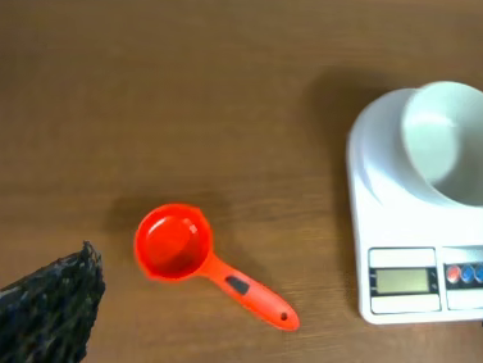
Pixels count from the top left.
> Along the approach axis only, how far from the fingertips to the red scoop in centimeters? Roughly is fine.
approx. 19cm
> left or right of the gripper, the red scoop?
left
